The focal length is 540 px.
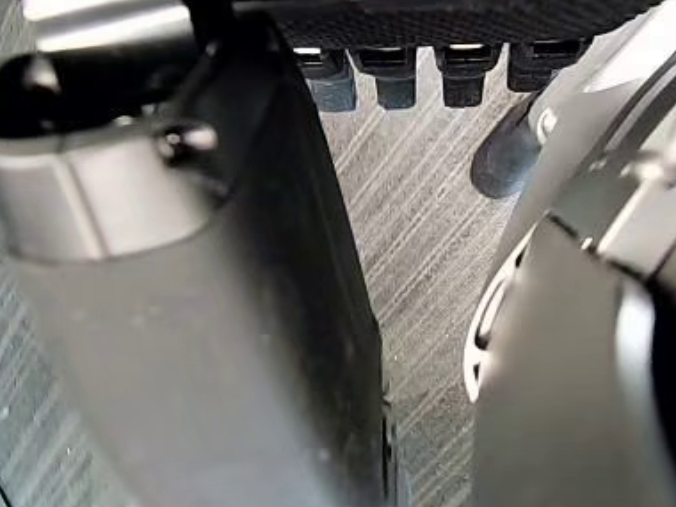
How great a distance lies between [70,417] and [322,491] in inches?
36.90

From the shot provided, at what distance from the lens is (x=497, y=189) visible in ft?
1.888

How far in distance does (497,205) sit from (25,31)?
0.649 m

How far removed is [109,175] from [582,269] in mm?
48

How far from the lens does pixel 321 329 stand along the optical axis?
63 millimetres

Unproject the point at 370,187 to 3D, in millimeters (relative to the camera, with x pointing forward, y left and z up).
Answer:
(631, -39, 78)

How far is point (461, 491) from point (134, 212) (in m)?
0.736

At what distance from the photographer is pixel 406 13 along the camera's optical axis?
2.88 inches

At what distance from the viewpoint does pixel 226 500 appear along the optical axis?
0.219 ft

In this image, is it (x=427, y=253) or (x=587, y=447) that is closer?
(x=587, y=447)

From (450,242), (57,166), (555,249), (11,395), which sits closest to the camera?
(57,166)

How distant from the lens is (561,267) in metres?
0.062

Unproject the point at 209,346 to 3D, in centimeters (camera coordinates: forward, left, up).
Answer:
(5.5, 1.2, -0.9)

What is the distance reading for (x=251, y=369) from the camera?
0.057m

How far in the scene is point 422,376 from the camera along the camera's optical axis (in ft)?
2.202

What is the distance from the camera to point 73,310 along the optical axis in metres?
0.053

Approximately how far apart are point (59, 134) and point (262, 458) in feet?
0.130

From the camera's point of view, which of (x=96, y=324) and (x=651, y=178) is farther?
(x=651, y=178)

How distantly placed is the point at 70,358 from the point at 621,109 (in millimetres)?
217

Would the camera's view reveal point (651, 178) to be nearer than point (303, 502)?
No

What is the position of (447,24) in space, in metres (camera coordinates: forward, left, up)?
(0.076, -0.016, 0.034)

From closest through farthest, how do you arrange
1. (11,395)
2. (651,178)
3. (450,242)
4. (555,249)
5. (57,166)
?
(57,166) → (555,249) → (651,178) → (450,242) → (11,395)

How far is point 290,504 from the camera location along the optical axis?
6.8 cm
